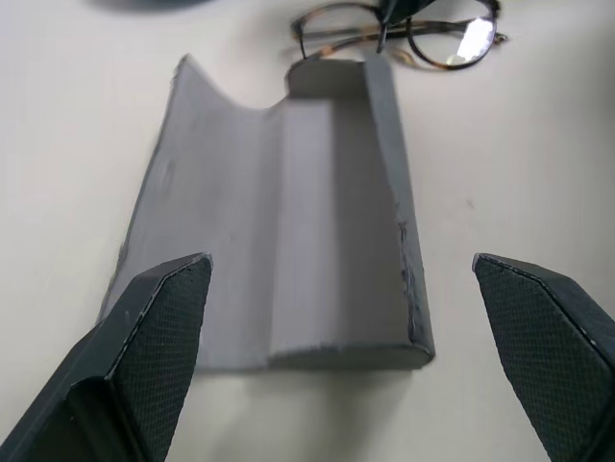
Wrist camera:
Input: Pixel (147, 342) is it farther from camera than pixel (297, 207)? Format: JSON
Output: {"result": false}
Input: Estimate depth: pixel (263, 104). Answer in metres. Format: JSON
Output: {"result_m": 0.233}
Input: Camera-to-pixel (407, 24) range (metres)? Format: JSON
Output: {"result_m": 0.242}
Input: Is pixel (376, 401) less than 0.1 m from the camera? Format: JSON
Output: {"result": false}
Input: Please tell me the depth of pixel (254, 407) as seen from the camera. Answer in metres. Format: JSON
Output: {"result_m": 0.143}
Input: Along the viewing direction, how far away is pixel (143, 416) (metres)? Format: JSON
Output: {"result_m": 0.063}
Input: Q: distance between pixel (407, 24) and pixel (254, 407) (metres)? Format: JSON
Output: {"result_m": 0.239}
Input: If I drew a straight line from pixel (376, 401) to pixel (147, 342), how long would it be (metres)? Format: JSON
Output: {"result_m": 0.098}
